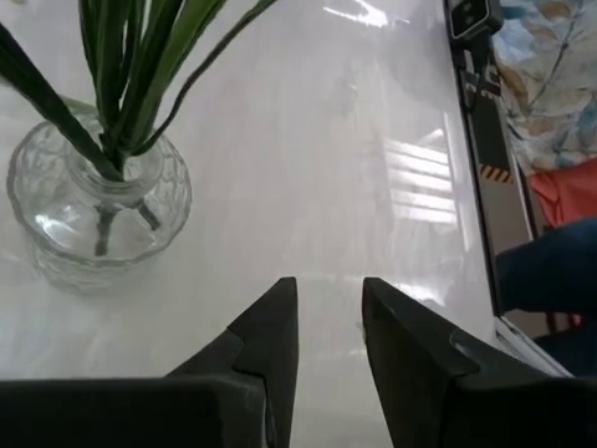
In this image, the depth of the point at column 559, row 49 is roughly 208.3 centimeters.
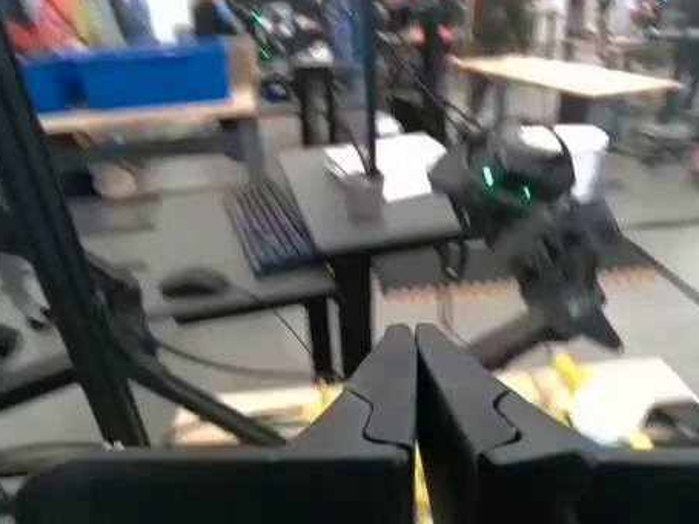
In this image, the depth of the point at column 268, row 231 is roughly 107.2 centimeters.
